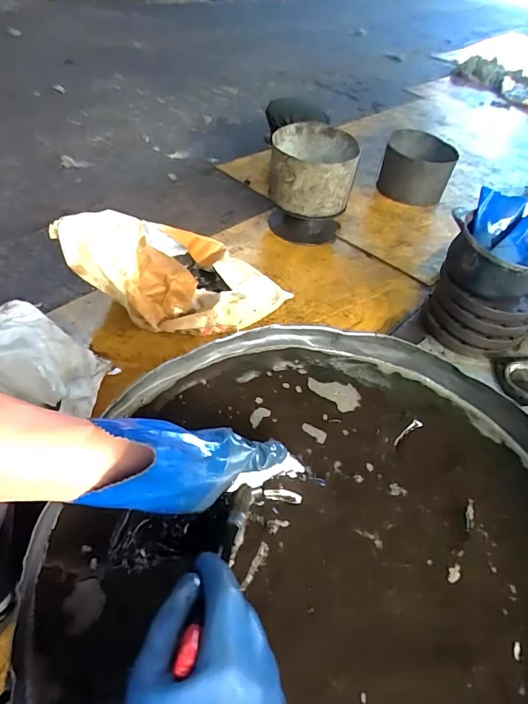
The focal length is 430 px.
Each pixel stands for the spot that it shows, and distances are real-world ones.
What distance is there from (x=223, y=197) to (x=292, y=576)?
1538 millimetres

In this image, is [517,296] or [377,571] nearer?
[377,571]

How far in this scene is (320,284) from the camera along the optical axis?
1352 mm

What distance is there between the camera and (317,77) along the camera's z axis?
7.814 ft

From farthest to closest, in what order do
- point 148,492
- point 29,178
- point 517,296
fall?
point 29,178 > point 517,296 > point 148,492

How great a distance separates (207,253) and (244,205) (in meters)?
0.439

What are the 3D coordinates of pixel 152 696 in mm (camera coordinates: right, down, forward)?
(-66, 204, 255)

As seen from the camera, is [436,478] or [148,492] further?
[436,478]

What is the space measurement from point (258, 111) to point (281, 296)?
1.411 meters

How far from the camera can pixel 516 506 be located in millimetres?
492

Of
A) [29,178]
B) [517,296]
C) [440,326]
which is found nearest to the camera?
[517,296]

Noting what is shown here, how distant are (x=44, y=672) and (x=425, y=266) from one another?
4.579ft

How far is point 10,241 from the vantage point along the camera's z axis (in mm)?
1318

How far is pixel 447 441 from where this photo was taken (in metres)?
0.543

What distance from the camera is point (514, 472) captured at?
0.521 meters

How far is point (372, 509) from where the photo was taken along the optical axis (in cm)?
47.4

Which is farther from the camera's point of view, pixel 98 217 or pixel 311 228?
pixel 311 228

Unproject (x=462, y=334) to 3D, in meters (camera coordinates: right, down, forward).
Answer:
(0.513, -0.046, 1.113)

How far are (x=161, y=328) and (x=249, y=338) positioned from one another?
18.71 inches

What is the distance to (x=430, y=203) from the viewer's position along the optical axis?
65.76 inches

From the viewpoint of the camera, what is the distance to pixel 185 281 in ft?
3.408

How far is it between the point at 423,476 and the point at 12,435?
1.402 feet

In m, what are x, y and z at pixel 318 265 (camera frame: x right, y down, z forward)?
(0.180, -0.284, 1.417)
